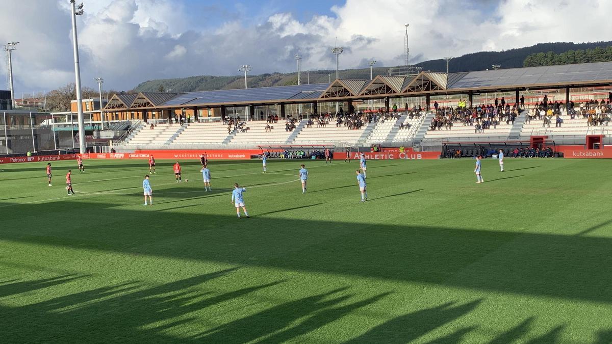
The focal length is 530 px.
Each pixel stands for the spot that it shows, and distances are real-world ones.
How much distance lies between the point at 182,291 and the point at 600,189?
2258 centimetres

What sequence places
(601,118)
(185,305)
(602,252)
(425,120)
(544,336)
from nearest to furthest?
(544,336), (185,305), (602,252), (601,118), (425,120)

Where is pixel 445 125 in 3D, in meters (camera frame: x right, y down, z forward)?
(16.21, -5.37, 60.81)

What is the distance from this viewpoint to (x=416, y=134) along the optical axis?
6122 cm

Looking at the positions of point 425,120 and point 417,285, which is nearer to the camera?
point 417,285

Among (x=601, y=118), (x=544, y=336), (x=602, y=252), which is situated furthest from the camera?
(x=601, y=118)

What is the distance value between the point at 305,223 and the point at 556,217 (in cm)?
927

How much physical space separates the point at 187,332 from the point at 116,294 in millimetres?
3163

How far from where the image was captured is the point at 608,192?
2488 cm

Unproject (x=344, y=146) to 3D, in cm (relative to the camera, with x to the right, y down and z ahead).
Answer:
(449, -297, 6119)

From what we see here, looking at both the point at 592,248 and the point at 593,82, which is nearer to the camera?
the point at 592,248

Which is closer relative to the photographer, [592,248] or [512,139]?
[592,248]

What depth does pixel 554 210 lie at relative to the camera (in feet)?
67.9

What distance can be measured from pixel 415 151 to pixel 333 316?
4673 cm

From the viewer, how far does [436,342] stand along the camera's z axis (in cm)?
889

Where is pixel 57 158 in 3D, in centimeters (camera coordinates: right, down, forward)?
(-3522, -195, 7456)

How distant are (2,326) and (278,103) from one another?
63.8m

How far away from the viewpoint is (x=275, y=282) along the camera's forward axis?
12.5 m

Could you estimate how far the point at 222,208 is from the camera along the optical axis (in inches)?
952

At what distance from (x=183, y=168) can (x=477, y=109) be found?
115ft

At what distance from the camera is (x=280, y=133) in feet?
235

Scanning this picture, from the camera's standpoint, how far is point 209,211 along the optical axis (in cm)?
2339

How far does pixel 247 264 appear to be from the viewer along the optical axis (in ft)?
46.5
